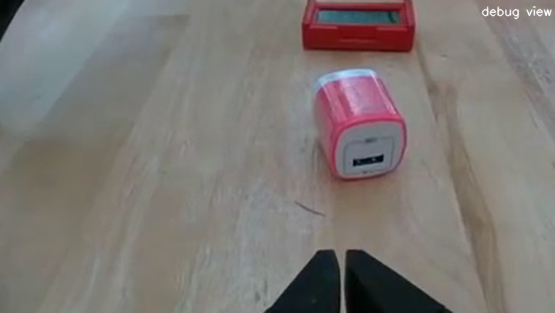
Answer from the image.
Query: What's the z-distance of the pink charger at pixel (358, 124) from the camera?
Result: 167mm
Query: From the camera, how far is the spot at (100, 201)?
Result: 184mm
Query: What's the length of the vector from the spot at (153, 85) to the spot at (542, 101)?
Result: 193mm
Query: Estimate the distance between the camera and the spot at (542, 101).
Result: 217mm
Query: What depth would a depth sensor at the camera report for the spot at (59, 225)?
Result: 175mm
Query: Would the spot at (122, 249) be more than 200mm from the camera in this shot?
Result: no
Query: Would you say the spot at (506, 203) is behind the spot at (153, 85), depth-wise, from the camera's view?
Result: no
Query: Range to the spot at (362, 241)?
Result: 160mm
